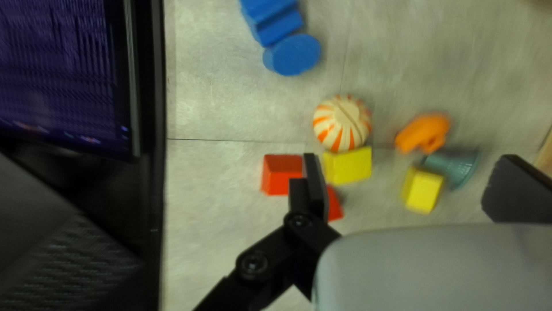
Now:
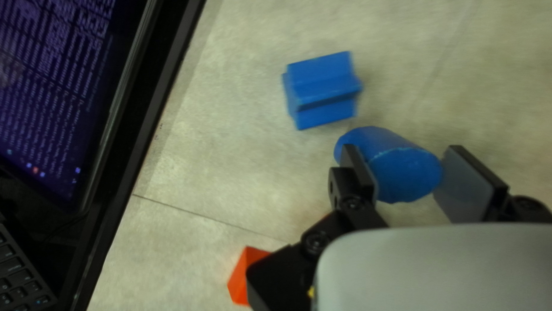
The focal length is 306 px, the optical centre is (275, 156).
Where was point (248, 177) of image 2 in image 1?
[245, 99]
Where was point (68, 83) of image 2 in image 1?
[90, 72]
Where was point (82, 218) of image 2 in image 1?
[139, 168]
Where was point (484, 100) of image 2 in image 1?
out of view
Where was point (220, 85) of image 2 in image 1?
[198, 33]
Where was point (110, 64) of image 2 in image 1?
[116, 42]
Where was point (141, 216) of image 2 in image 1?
[179, 154]
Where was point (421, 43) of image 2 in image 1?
out of view
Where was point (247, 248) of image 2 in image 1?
[265, 156]
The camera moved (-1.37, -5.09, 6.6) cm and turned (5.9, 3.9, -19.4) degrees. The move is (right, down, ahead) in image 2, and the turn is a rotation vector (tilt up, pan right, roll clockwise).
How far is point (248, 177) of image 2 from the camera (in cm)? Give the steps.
In image 1: (245, 99)
Lens distortion: small
Corrected for the turn = (245, 99) rotated by (-5.9, -3.9, 19.4) degrees = (240, 120)
Shift in y = 120 - 177 = -57 px
Pixels from centre = 120 - 156 = -36 px
Depth = (focal length * move down - pixels from centre * move ahead) / shift = (306 * (-5.09) - (-36) * 6.6) / (-57) = (-1557.54 - (-237.6)) / (-57) = -1319.94 / (-57) = 23.2 cm
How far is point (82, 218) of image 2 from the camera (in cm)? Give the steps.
In image 1: (139, 168)
Lens distortion: small
Corrected for the turn = (139, 168) rotated by (-5.9, -3.9, 19.4) degrees = (112, 149)
Shift in y = 149 - 218 = -69 px
Pixels from centre = 149 - 156 = -7 px
Depth = (focal length * move down - pixels from centre * move ahead) / shift = (306 * (-5.09) - (-7) * 6.6) / (-69) = (-1557.54 - (-46.2)) / (-69) = -1511.34 / (-69) = 21.9 cm
